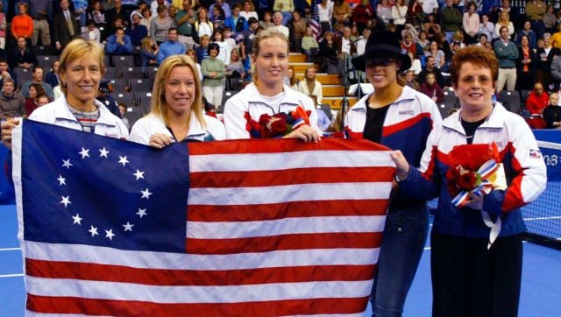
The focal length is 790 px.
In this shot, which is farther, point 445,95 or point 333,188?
point 445,95

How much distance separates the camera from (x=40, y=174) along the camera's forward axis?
4.17 metres

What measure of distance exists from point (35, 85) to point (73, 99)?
411 inches

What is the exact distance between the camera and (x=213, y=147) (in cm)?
437

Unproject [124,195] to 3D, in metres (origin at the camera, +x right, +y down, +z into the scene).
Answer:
(-0.85, 0.20, 4.28)

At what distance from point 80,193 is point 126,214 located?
272mm

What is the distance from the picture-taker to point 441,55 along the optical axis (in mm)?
20062

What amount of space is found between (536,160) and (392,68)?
0.99m

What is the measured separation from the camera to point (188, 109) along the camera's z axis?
14.4 feet

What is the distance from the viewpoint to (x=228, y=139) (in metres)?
4.44

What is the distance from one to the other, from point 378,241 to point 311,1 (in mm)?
17749

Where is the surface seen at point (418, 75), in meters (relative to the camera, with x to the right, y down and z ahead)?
(3.32, -1.99, 18.94)

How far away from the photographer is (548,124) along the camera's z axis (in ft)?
56.4

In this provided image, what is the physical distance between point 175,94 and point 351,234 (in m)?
1.26

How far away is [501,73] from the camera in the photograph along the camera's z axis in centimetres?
2044

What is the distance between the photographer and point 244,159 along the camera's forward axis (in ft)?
14.4

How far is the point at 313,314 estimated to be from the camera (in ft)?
14.6

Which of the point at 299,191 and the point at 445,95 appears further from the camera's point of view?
the point at 445,95

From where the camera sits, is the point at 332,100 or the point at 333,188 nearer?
the point at 333,188

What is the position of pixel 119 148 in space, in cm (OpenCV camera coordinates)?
(-88, -6, 430)

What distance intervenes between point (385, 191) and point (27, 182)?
194 centimetres
